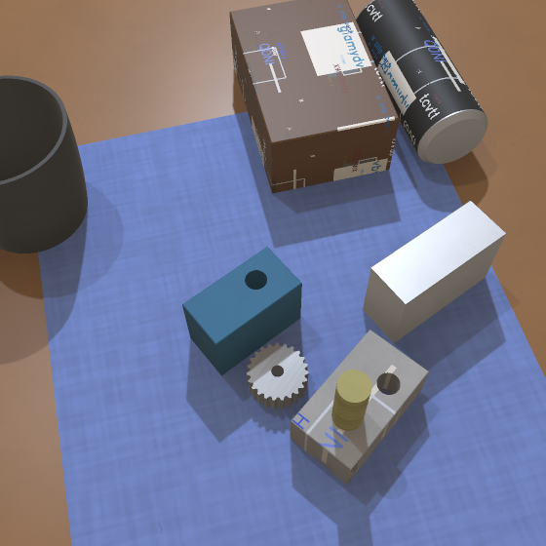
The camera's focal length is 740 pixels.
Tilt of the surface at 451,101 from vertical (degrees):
86
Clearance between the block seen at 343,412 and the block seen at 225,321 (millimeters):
46
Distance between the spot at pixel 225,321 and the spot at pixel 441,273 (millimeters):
129
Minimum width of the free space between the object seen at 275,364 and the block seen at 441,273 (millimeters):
56
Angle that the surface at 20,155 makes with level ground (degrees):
83
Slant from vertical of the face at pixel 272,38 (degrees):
90
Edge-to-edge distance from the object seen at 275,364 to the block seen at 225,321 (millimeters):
6
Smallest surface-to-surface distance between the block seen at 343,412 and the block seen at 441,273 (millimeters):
16
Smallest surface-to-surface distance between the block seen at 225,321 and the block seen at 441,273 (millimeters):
41
